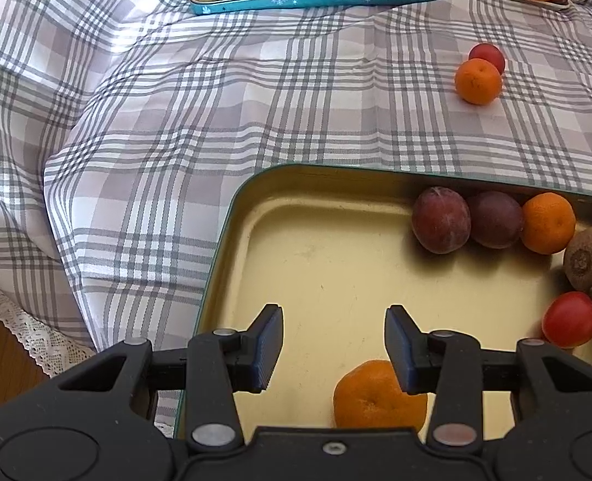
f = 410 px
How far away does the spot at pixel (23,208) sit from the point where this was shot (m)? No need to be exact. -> 0.31 metres.
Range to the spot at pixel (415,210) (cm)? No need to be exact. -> 25 centimetres.
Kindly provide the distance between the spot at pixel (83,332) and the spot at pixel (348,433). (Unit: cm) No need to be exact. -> 42 centimetres.
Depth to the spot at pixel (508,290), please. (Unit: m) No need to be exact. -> 0.24 metres.
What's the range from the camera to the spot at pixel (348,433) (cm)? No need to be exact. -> 6 centimetres.
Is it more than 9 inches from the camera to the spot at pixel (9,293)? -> Yep.
